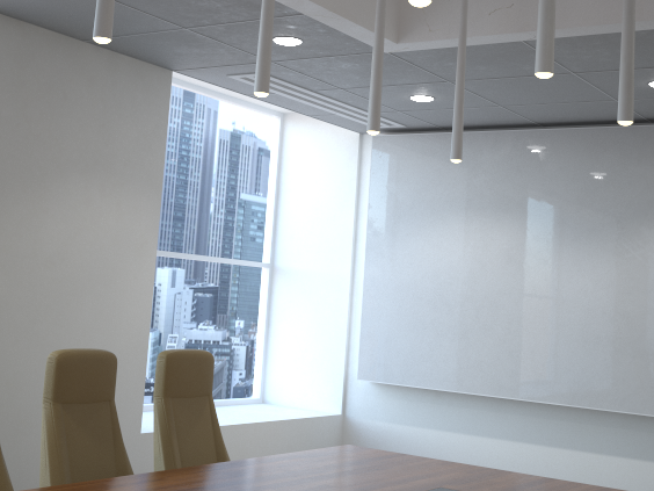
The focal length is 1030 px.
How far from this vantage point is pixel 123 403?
795cm

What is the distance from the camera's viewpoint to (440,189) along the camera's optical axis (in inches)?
394

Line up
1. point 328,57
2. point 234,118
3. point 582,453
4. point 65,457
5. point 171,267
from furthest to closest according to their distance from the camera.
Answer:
point 234,118 → point 171,267 → point 582,453 → point 328,57 → point 65,457

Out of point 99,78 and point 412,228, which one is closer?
point 99,78

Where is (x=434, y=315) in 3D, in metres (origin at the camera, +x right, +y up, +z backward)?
(1.02, -0.66, -9.94)

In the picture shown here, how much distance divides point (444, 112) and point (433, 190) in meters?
1.02

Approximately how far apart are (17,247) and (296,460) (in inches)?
108

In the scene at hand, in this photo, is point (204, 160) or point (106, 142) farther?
point (204, 160)

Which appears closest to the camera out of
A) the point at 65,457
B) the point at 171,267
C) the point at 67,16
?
the point at 65,457

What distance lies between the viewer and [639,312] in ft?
29.2

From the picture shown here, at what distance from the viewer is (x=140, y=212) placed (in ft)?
26.4

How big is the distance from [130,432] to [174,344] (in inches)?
79.3

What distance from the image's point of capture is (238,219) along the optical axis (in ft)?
35.3

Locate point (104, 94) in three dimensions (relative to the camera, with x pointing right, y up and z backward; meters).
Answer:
(-1.68, 1.14, -7.65)

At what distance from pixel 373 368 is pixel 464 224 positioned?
1689mm

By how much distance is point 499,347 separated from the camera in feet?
31.4

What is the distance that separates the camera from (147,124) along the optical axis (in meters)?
8.06

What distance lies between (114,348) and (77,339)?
0.40m

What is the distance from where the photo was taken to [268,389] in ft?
36.5

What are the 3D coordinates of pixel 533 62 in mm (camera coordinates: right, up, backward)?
(1459, 1293, -7230)

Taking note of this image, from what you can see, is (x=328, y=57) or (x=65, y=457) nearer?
(x=65, y=457)

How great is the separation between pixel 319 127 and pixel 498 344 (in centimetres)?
310

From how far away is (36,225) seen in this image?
7155 mm
